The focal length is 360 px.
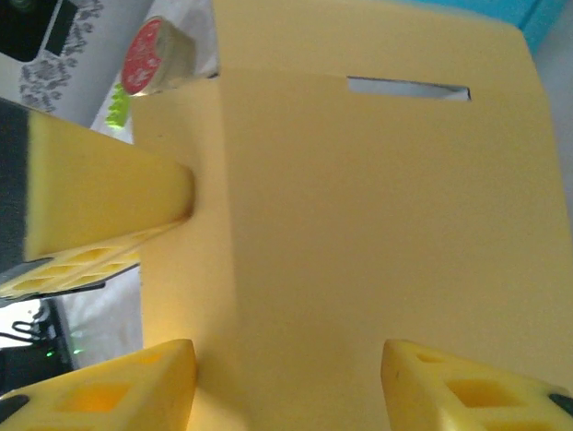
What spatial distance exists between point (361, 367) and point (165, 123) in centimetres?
9.0

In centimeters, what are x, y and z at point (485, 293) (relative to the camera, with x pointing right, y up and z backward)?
(7.0, -2.7, -12.6)

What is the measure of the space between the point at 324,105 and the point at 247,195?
38mm

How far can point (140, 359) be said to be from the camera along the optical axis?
7.8 cm

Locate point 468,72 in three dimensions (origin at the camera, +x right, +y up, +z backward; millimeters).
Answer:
(70, 55, -139)

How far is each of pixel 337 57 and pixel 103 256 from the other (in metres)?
0.092

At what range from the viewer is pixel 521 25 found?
18.8cm

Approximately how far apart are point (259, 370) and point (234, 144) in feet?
0.192

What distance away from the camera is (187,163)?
100 millimetres

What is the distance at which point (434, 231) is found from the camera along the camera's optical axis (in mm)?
120

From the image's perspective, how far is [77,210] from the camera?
0.276 feet

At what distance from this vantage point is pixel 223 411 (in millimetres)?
90

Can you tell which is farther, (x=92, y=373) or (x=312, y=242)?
(x=312, y=242)

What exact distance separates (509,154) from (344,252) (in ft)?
0.279

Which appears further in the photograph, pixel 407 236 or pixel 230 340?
pixel 407 236

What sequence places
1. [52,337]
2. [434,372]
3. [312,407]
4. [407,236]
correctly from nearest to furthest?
[434,372] < [312,407] < [407,236] < [52,337]

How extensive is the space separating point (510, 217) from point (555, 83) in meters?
0.117

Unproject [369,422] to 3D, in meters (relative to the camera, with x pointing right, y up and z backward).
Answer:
(0.024, -0.058, -0.101)

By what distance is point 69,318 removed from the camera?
49.7cm

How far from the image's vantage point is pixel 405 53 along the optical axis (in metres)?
0.128

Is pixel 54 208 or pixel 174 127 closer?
pixel 54 208

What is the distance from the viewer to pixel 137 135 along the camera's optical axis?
0.108 metres

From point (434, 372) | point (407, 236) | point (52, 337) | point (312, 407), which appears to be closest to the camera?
point (434, 372)
